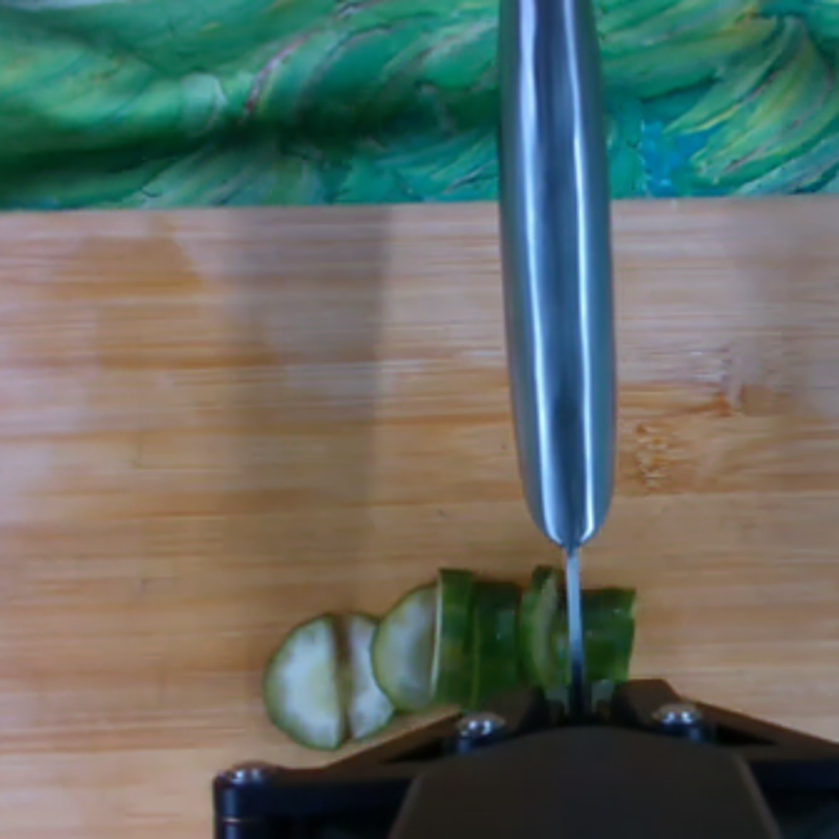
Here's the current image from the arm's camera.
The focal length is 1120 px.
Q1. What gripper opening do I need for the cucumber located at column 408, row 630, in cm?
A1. approx. 1.6cm

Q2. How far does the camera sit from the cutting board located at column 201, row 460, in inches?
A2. approx. 11.5in

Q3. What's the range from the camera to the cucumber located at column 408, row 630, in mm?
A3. approx. 290mm

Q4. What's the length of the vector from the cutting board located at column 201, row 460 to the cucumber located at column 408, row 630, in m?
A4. approx. 0.069m

